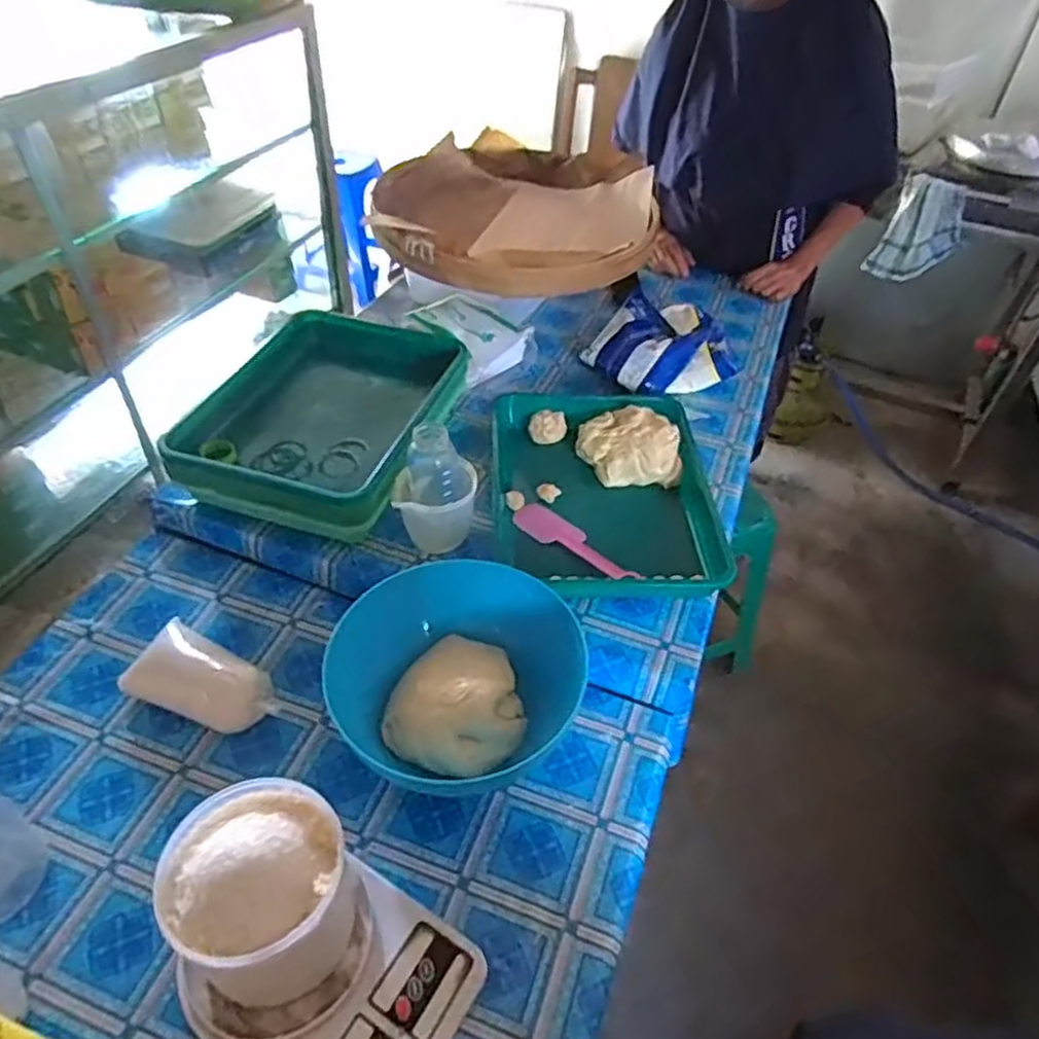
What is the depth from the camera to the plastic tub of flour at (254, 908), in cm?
54.2
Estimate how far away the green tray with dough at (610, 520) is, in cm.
91.2
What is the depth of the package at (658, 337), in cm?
112.3
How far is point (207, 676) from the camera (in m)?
0.71
